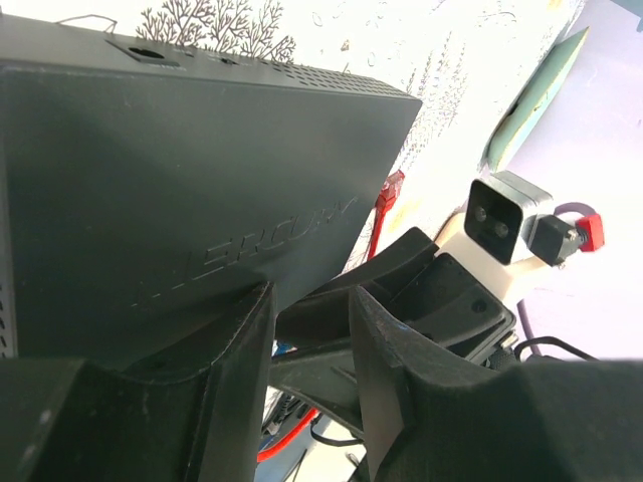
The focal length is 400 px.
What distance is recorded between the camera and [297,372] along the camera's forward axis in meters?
0.18

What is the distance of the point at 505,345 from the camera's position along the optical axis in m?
0.20

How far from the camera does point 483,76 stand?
1.083 feet

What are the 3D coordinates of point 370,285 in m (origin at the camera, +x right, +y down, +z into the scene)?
(0.033, 0.024, 0.228)

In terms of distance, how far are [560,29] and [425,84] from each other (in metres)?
0.40

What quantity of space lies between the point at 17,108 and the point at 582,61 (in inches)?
29.58

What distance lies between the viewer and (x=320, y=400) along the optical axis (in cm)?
19.9

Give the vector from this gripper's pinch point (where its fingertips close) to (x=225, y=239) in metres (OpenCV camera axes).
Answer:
(-0.023, -0.019, -0.038)

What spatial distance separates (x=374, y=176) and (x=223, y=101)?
115mm

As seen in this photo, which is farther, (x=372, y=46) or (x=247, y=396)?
(x=372, y=46)

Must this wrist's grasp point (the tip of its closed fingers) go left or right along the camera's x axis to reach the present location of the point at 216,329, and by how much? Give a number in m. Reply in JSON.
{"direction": "left", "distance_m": 0.022}

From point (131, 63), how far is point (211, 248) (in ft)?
0.17

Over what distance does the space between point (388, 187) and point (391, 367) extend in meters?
0.19

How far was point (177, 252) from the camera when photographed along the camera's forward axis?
96mm

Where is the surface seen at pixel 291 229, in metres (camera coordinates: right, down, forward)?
(-0.008, -0.006, 0.144)

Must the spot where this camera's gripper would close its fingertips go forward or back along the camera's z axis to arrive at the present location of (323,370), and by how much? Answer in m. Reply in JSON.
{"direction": "forward", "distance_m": 0.040}

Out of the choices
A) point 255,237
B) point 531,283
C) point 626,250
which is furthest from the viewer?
point 626,250

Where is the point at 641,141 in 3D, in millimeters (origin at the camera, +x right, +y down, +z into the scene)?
(483, -153, 573)

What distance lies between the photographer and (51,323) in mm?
77

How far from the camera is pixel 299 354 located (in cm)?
18.5

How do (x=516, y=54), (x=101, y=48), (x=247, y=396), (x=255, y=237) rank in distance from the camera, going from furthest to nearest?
1. (x=516, y=54)
2. (x=255, y=237)
3. (x=247, y=396)
4. (x=101, y=48)

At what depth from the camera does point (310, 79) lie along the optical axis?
0.12 m

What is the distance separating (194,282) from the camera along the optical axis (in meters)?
0.11

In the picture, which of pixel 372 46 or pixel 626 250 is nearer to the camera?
pixel 372 46

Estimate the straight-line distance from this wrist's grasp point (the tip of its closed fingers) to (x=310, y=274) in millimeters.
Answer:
42

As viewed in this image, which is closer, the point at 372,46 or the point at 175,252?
the point at 175,252
